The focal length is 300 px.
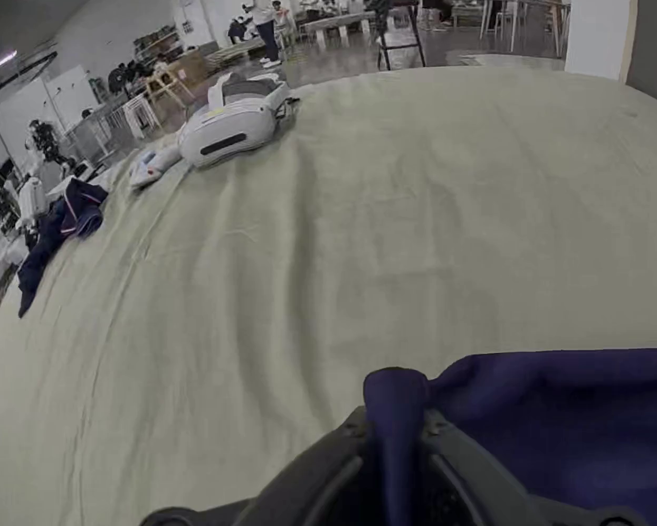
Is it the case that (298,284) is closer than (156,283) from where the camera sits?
Yes

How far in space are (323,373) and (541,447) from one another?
0.443ft

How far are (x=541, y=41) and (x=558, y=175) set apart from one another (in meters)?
4.559

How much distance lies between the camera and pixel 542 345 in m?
0.147

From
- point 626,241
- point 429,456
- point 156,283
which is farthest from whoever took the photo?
point 156,283

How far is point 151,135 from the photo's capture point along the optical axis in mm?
3246

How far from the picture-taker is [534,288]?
0.173m

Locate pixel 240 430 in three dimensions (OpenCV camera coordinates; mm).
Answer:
(-60, 103, 168)

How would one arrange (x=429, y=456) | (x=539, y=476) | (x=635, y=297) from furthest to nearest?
(x=635, y=297) > (x=539, y=476) > (x=429, y=456)

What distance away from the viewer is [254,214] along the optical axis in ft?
1.031

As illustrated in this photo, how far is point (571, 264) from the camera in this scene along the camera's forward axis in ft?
0.574

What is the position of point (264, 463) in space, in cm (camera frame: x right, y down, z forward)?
(-4.3, 11.6, 15.1)

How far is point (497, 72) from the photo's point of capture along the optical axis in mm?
523

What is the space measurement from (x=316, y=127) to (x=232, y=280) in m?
0.293

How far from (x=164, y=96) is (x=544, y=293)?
16.291ft

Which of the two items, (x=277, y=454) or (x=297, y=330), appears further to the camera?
(x=297, y=330)

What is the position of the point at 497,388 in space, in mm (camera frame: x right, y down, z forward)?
(80, 61, 120)

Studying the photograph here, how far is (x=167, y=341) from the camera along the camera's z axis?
234mm

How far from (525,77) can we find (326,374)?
2.349 feet

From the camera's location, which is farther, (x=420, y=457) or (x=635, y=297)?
(x=635, y=297)

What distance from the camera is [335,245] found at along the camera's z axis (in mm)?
250

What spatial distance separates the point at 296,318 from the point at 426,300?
0.091 m

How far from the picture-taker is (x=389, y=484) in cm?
7.7
